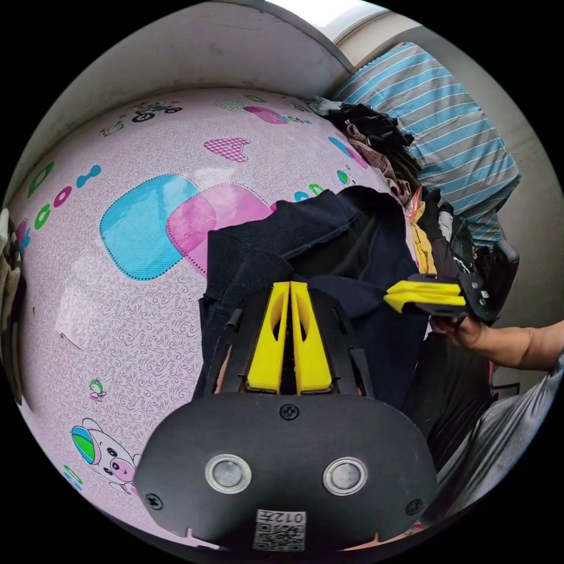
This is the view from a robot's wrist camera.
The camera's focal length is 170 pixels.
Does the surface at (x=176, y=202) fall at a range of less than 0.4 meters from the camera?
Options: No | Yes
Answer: Yes
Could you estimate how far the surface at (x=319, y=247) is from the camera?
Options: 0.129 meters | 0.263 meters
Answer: 0.263 meters
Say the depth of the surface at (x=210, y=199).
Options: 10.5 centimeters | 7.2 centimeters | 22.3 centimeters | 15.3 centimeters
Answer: 22.3 centimeters
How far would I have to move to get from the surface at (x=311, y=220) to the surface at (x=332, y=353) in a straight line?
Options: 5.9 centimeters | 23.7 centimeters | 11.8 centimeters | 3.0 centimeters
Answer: 23.7 centimeters
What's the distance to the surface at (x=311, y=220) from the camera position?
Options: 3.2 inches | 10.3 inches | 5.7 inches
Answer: 10.3 inches
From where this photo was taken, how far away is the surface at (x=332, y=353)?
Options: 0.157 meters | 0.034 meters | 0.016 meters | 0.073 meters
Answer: 0.073 meters
